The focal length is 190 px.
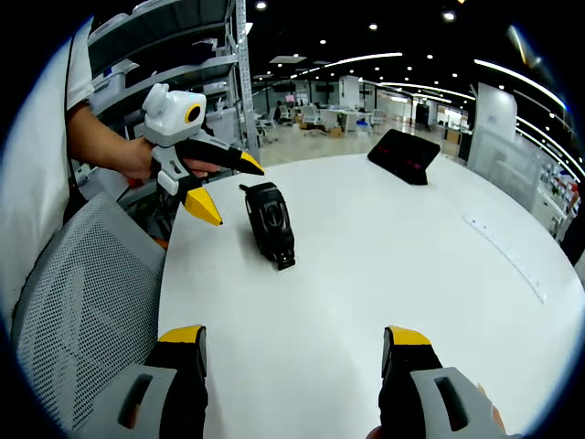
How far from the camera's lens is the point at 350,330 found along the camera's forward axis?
0.175 m

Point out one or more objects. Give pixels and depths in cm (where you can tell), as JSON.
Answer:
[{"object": "grey mesh chair", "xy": [74, 303]}, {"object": "tape measure", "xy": [272, 222], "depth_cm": 24.0}]

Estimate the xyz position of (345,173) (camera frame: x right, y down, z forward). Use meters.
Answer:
(0.130, -0.154, 0.478)

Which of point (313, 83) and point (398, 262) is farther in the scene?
point (313, 83)

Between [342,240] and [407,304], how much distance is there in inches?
5.20

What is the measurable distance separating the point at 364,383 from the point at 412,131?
5614 millimetres

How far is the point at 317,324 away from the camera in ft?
0.607

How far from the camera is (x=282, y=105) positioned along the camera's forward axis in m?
4.681

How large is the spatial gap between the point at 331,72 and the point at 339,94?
0.818m

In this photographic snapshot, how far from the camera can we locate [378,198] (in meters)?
0.369

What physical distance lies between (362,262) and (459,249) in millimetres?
190

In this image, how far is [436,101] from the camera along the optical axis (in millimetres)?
3474

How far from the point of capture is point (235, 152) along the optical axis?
264 mm

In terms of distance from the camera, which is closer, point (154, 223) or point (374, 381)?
point (374, 381)

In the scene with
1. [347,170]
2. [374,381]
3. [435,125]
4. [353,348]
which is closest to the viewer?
[374,381]

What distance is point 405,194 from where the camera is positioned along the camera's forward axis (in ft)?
1.253

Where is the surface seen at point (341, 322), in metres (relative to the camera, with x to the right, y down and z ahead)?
(0.048, 0.094, 0.184)

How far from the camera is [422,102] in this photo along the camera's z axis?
3773 mm
